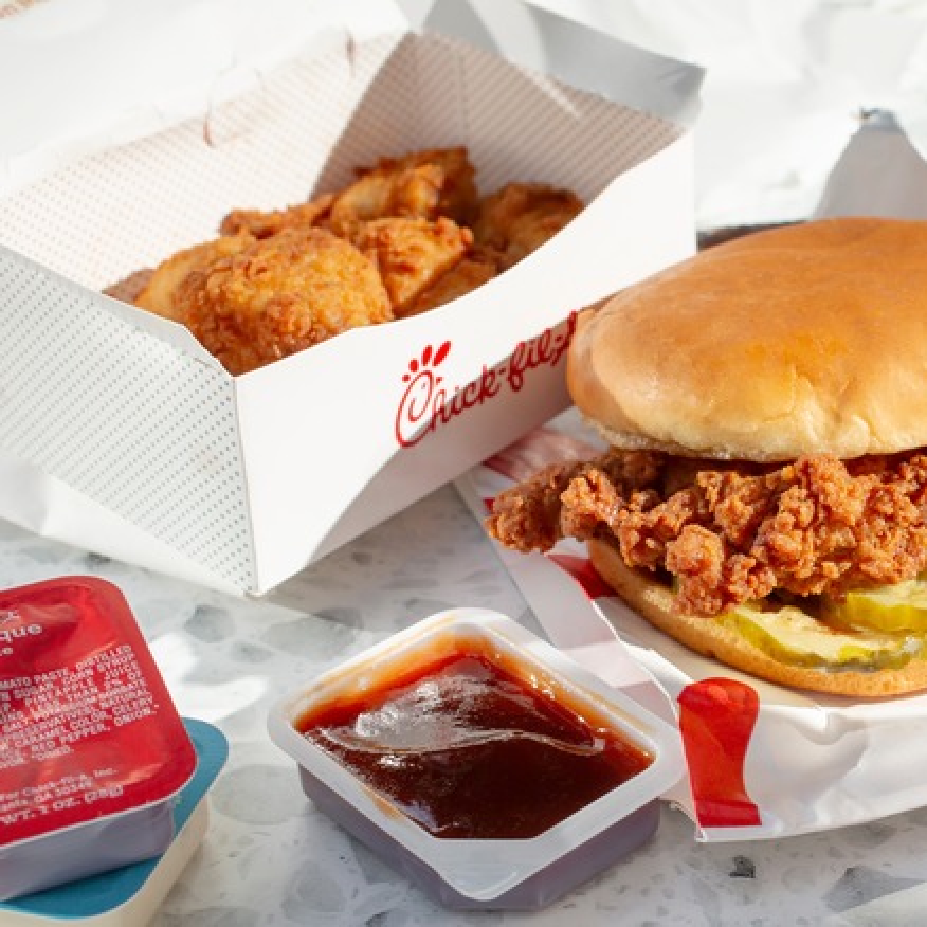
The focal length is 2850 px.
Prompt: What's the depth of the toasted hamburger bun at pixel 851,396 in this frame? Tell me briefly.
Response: 529 millimetres or so.

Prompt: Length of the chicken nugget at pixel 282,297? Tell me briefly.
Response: Around 41 millimetres long.

